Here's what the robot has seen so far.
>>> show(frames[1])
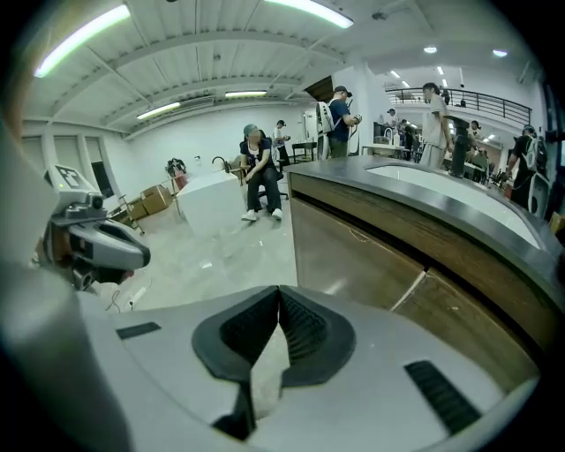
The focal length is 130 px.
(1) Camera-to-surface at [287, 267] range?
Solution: 1.01m
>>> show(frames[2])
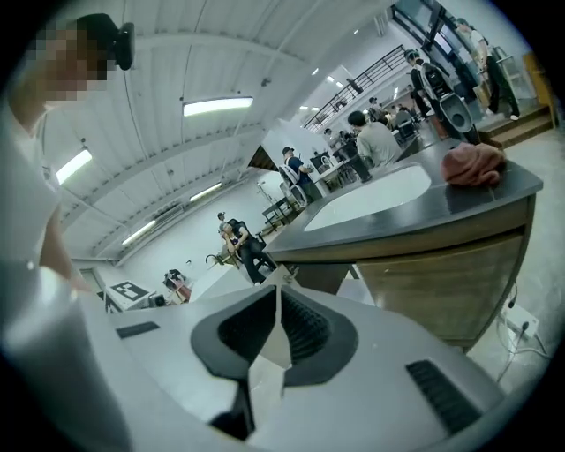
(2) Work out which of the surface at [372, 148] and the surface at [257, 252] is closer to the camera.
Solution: The surface at [372, 148]
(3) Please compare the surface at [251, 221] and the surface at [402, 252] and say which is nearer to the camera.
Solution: The surface at [402, 252]
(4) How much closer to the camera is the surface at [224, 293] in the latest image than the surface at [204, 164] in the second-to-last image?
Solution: 2.29m
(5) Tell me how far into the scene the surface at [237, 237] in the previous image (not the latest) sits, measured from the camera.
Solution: 1.43m
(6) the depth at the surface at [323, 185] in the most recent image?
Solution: 3.13m
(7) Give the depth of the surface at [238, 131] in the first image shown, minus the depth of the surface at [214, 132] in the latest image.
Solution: 1.40m
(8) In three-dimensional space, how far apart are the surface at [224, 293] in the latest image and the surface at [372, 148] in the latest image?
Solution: 2.48m
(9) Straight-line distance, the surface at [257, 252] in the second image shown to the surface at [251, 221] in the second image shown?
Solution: 2.68m
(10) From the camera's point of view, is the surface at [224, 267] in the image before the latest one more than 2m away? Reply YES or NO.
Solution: NO
